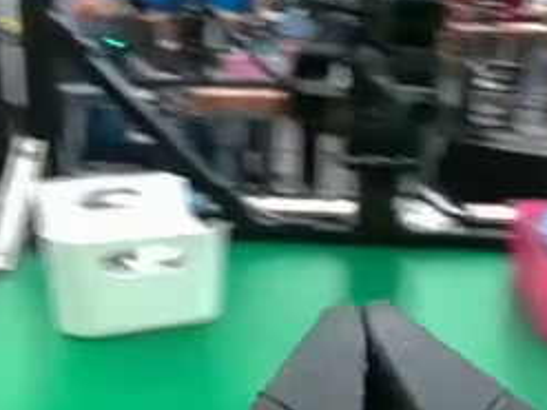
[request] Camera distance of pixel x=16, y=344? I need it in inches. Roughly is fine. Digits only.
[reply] 21
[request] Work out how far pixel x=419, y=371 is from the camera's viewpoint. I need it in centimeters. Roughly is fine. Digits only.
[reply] 8
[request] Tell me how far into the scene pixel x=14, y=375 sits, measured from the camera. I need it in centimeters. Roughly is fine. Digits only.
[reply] 49
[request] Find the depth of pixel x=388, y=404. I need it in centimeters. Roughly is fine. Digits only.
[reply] 8
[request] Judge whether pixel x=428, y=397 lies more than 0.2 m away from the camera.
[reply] Nope.
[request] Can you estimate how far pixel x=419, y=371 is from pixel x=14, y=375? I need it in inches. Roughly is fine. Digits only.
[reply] 18
